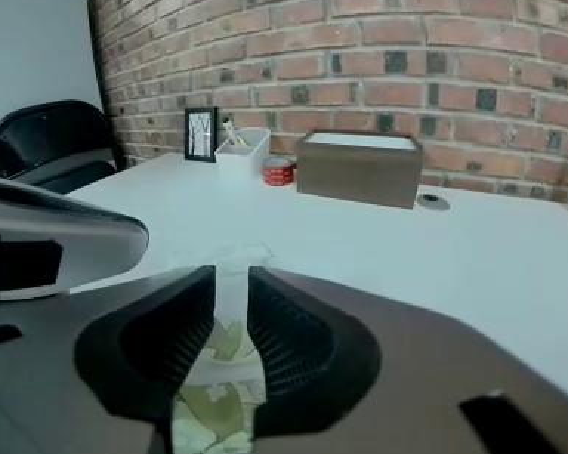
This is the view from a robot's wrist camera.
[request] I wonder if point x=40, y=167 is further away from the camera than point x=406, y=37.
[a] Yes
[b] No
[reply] a
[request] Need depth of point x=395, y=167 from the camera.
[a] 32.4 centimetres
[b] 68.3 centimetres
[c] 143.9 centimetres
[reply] a
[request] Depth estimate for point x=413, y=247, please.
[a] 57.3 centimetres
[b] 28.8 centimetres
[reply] b
